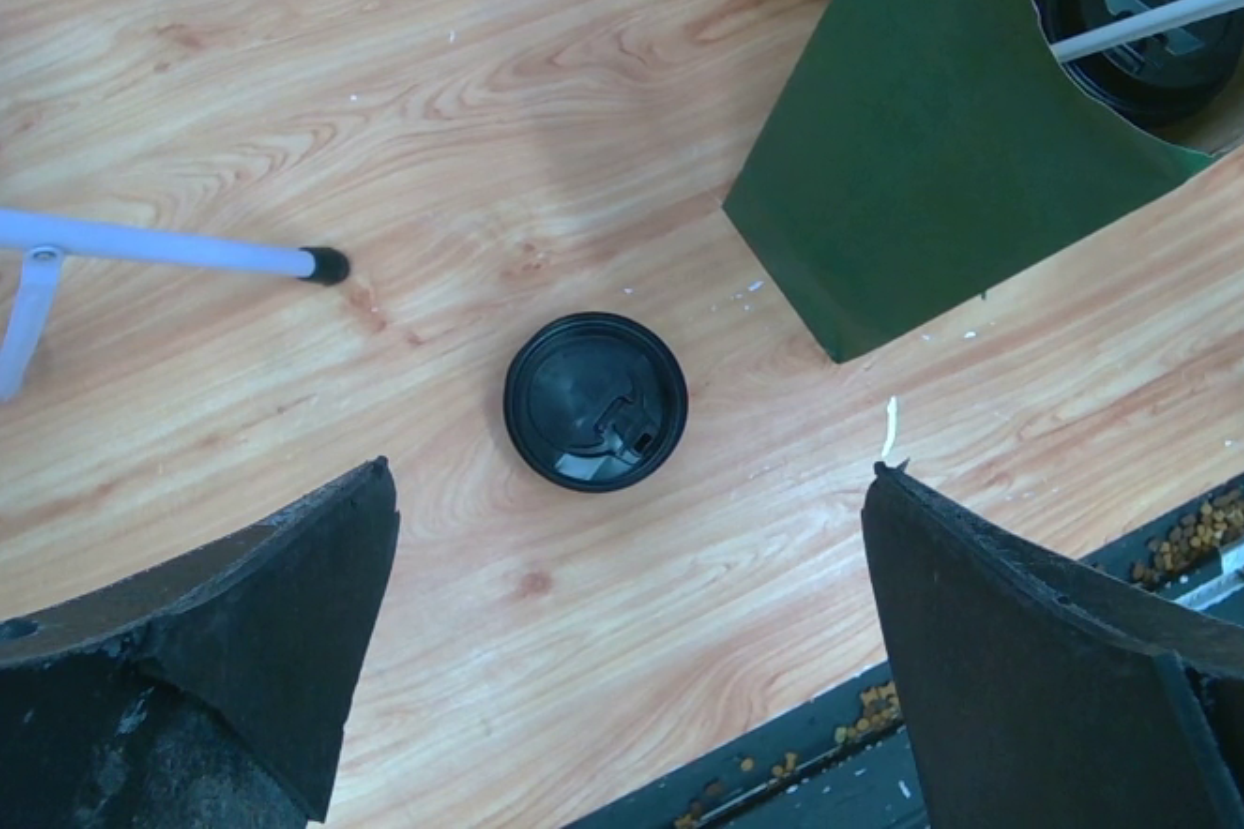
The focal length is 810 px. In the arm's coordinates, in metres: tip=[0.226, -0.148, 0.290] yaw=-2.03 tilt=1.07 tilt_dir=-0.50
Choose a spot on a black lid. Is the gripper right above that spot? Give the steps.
Black lid: at (597, 392)
Spot straight below the gripper: (591, 515)
Error right in the picture ≈ 0.002 m
Error up in the picture ≈ 0.062 m
Picture right, in the arm's axes = (cos(yaw), sin(yaw)) = (cos(-2.03), sin(-2.03)) = (-0.443, -0.896)
Picture up, in the arm's axes = (-sin(yaw), cos(yaw)) = (0.896, -0.443)
Move = error right × picture right + error up × picture up = 0.002 × (-0.443, -0.896) + 0.062 × (0.896, -0.443) = (0.055, -0.029) m
Goal = tip + move = (0.226, -0.148) + (0.055, -0.029) = (0.281, -0.177) m
Length of the move = √(0.055² + (-0.029)²) = 0.062 m
Lined up (within 0.02 m)? 0.062 ≥ 0.02, so no
